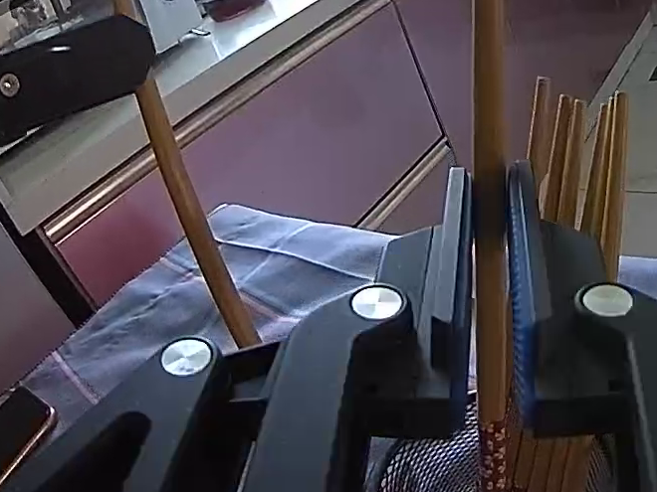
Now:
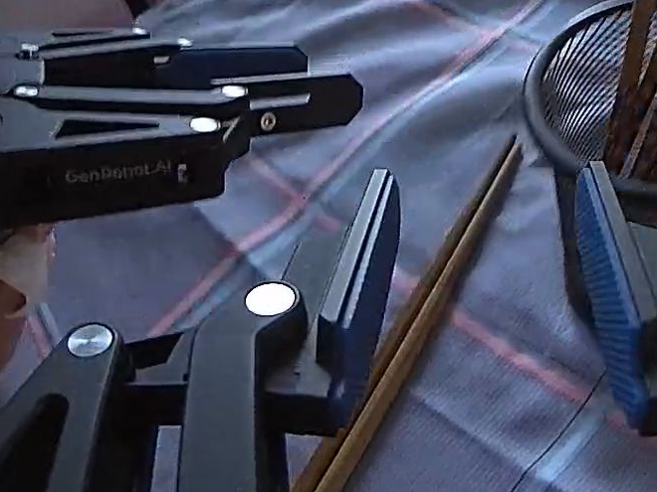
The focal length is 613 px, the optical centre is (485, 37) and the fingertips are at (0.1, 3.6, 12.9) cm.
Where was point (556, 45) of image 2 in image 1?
[387, 470]
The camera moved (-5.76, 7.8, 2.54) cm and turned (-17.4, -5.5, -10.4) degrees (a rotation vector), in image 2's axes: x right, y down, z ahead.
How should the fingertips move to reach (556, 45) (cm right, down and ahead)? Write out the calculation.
Same point in image 1: (387, 470)
Lens distortion: too large to triangulate
Depth ~ 19.3 cm
Right of the camera = (x - centre x) * depth / focal length = (556 - 485) * 19.3 / 613 = 2.2 cm
Down from the camera = (y - centre y) * depth / focal length = (45 - 37) * 19.3 / 613 = 0.3 cm
From the fingertips = (right, down, depth) - fingertips = (2.2, 0.3, 19.3) - (0.1, 3.6, 12.9) = (2.1, -3.3, 6.4) cm
Between the fingers? no
